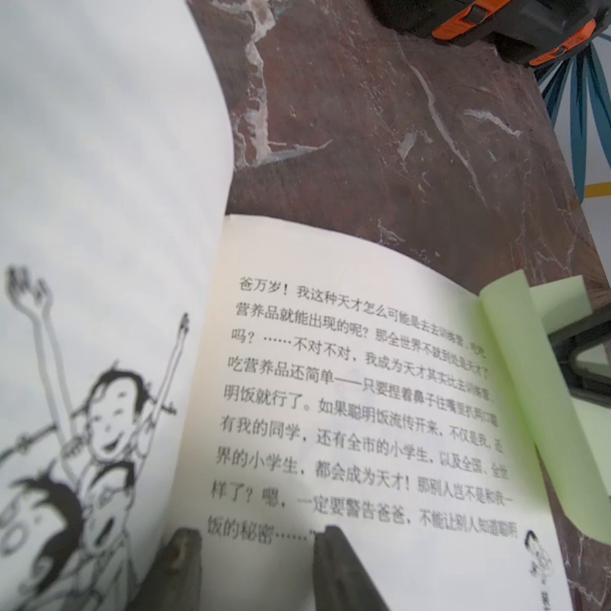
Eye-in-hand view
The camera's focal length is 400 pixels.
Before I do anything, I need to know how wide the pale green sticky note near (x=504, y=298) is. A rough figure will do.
0.02m
